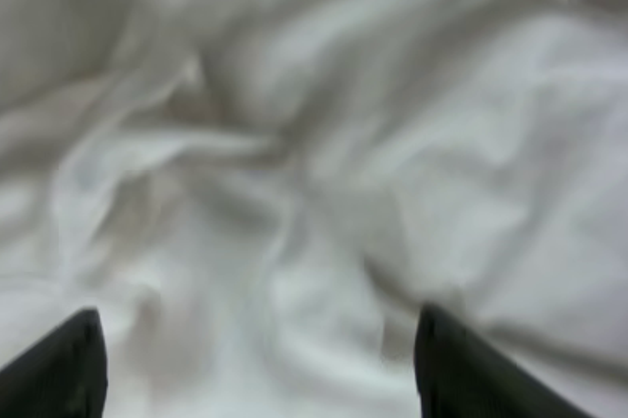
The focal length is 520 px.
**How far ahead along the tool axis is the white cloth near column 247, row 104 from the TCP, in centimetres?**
9.6 centimetres

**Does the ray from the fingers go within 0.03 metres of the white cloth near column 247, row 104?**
yes

